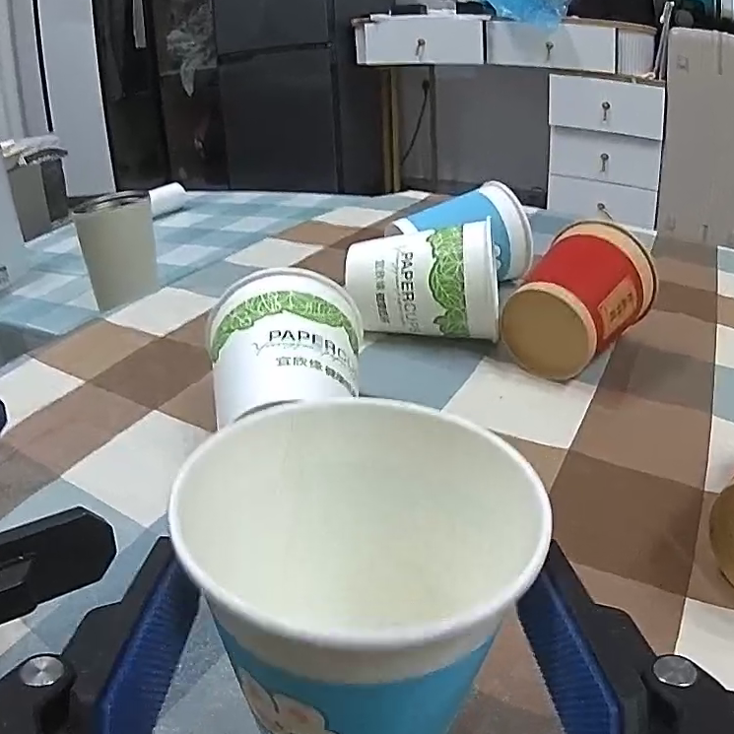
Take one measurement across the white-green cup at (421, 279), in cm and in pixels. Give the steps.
Actual size ≈ 6.3 cm
Endpoints: (414, 232), (429, 334)
Size in pixels = √((429 - 414)² + (334 - 232)²) = 103 px
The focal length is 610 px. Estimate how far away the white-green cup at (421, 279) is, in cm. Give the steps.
Depth = focal length · actual size / size in pixels = 610 · 6.3 / 103 = 37.3 cm
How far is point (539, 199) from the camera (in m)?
2.092
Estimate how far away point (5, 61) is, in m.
2.838
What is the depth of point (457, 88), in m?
2.256
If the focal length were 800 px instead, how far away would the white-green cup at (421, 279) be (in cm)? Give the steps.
Depth = focal length · actual size / size in pixels = 800 · 6.3 / 103 = 48.9 cm
